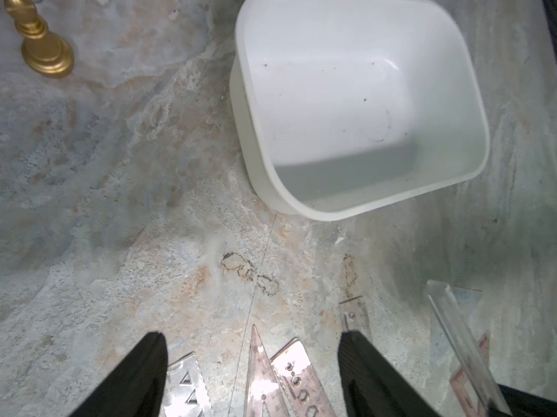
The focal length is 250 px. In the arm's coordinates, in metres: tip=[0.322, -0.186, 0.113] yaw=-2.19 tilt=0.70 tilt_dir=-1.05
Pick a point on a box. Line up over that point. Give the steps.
Box: at (346, 182)
Where the gripper would land: (206, 292)
Gap right in the image ≈ 0.141 m
Gap up in the image ≈ 0.093 m
Image right, in the arm's axes = (cos(yaw), sin(yaw)) = (cos(-2.19), sin(-2.19)) = (-0.580, -0.814)
Image up, in the arm's axes = (-sin(yaw), cos(yaw)) = (0.814, -0.580)
Move = gap right · image right + gap up · image up = 0.141 · (-0.580, -0.814) + 0.093 · (0.814, -0.580) = (-0.006, -0.169) m
New position = tip + move = (0.322, -0.186) + (-0.006, -0.169) = (0.316, -0.355) m
Distance to move = √((-0.006)² + (-0.169)²) = 0.169 m
Lined up to begin with (within 0.02 m)? 0.169 ≥ 0.02, so no
